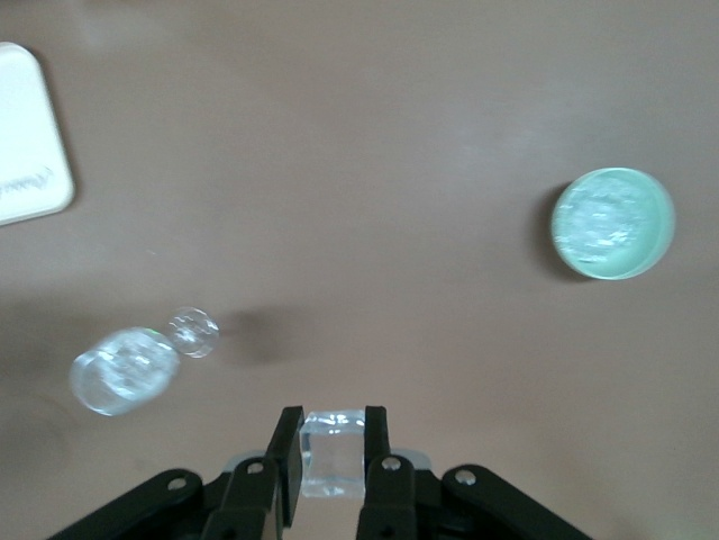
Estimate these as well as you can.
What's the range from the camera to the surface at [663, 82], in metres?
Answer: 0.55 m
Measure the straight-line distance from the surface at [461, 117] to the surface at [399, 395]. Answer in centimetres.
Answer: 39 cm
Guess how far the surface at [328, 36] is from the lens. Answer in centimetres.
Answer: 56 cm
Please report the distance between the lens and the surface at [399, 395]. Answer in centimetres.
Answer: 61 cm
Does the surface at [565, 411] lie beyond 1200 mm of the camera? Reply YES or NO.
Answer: NO
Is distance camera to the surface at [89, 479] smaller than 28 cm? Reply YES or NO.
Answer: NO
